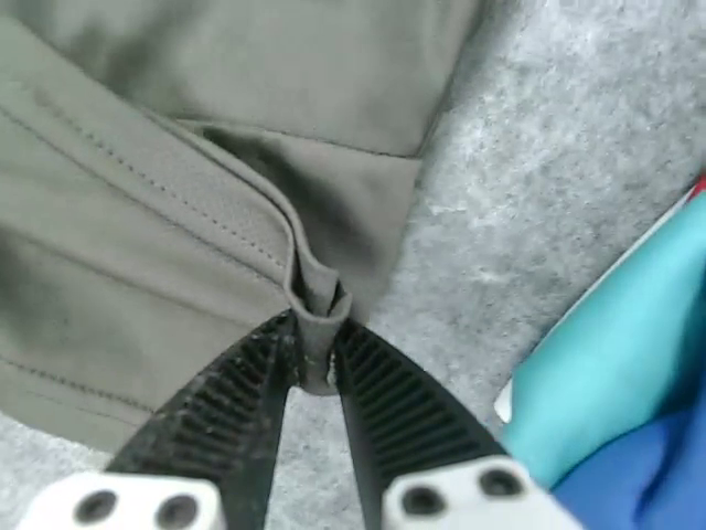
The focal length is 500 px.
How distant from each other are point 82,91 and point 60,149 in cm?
1.7

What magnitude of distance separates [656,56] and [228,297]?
0.14 meters

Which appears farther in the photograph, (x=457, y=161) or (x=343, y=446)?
(x=343, y=446)

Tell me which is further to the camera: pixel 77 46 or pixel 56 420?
pixel 56 420

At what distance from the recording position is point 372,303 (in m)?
0.16

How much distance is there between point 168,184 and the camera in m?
0.14

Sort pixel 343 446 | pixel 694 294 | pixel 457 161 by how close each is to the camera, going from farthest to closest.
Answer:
1. pixel 343 446
2. pixel 457 161
3. pixel 694 294

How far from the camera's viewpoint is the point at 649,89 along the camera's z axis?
14.3 centimetres

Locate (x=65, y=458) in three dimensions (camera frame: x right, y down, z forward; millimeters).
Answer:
(-98, 70, 176)

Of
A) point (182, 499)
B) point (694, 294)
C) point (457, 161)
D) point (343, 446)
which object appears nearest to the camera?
point (182, 499)

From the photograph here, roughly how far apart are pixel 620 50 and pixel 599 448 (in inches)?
4.20

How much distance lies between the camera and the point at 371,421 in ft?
0.31

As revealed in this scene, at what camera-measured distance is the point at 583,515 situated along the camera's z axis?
12.0cm

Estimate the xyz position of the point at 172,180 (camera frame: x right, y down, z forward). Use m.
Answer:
(-0.047, -0.021, 0.137)

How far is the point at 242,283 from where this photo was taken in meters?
0.14

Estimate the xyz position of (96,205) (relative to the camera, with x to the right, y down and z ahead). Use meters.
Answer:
(-0.069, -0.014, 0.140)

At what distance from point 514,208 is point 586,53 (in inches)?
1.81

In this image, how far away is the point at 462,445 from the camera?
0.09m

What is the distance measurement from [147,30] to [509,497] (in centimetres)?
13.2

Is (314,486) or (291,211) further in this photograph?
(314,486)

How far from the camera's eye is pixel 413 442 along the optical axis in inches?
3.50

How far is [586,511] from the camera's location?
0.12 meters

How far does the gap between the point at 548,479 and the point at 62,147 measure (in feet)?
0.51
